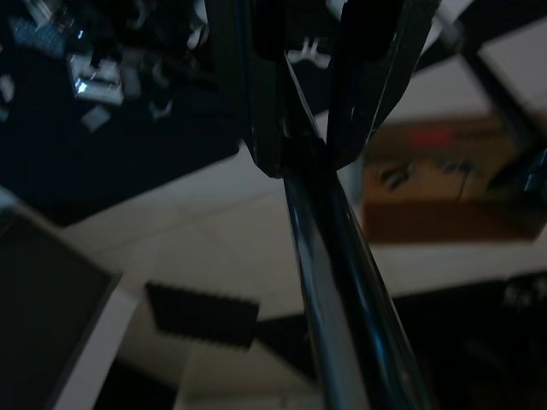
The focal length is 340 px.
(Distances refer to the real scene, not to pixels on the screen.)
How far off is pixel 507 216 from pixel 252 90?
1.005 m

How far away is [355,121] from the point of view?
8.2cm

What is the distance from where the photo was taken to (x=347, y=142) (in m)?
0.091

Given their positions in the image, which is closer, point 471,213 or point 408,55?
point 408,55

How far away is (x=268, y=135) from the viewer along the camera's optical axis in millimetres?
82

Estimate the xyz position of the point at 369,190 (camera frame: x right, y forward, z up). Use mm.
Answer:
(259, 918, 49)

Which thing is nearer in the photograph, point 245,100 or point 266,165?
point 245,100

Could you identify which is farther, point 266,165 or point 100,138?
point 100,138

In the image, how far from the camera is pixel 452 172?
0.837m

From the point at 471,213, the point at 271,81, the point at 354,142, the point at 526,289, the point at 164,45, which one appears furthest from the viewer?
the point at 526,289

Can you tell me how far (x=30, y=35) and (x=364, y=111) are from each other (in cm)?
87.4

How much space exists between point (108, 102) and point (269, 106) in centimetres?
85.9

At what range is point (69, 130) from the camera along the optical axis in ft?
2.830

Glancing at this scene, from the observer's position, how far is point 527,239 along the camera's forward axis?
809 mm

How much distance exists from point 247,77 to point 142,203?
3.479 feet

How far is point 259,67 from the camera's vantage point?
0.208 ft

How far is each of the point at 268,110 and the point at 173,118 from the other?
2.655ft

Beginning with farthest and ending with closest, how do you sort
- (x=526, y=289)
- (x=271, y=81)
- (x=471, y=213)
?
(x=526, y=289) > (x=471, y=213) > (x=271, y=81)

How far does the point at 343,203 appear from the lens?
0.089 meters

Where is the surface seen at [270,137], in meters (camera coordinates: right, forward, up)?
(-0.001, 0.084, 0.018)

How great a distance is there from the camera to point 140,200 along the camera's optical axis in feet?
3.405

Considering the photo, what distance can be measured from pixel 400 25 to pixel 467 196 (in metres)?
0.976

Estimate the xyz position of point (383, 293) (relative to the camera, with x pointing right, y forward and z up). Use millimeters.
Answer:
(26, 80, -20)
